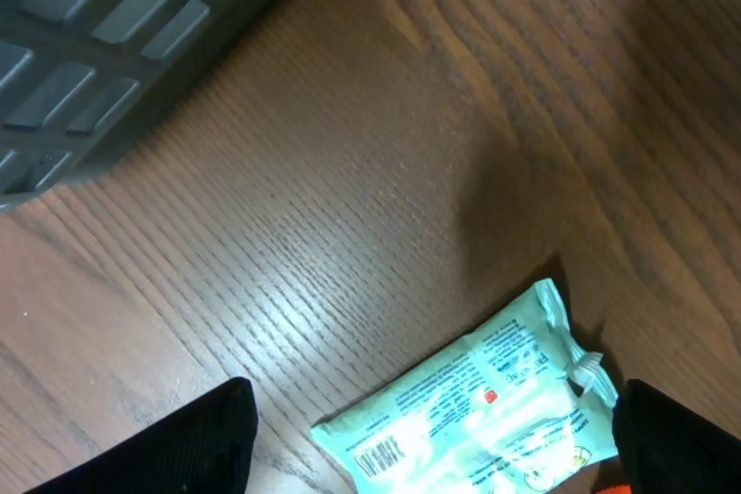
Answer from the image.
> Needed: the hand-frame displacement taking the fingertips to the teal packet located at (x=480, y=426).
right by 22 millimetres, then down by 84 millimetres, then forward by 71 millimetres
